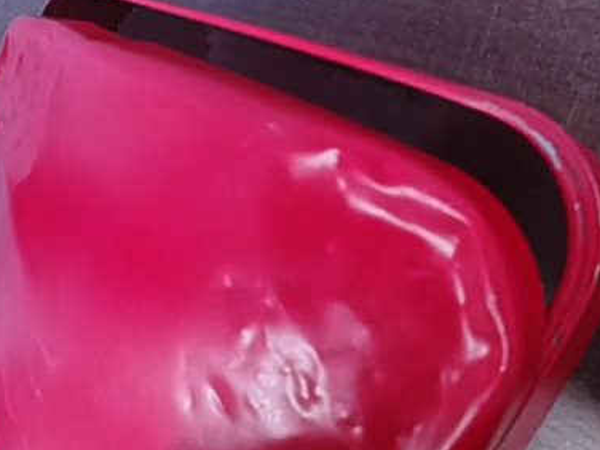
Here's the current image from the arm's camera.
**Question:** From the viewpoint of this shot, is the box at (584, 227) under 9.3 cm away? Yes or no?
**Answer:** Yes.

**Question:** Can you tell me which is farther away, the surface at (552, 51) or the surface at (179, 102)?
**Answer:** The surface at (552, 51).

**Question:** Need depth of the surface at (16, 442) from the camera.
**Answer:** 15.8 cm.

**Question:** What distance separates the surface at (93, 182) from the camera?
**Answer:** 11.1 cm.

